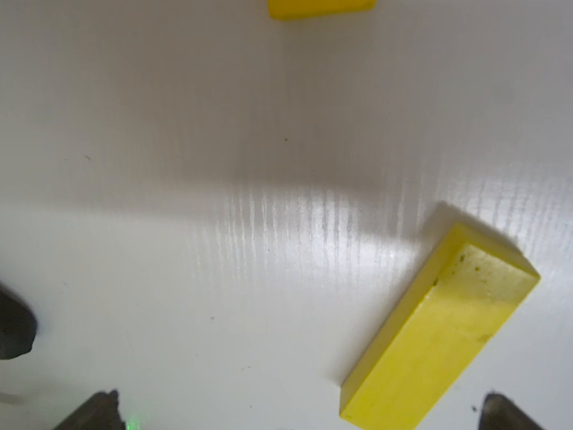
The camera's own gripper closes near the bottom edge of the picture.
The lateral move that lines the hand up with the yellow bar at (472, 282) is 5.7 centimetres to the right.
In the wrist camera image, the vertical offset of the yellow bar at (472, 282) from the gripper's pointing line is 1.2 centimetres up.
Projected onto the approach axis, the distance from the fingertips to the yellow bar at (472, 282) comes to 3.5 centimetres.
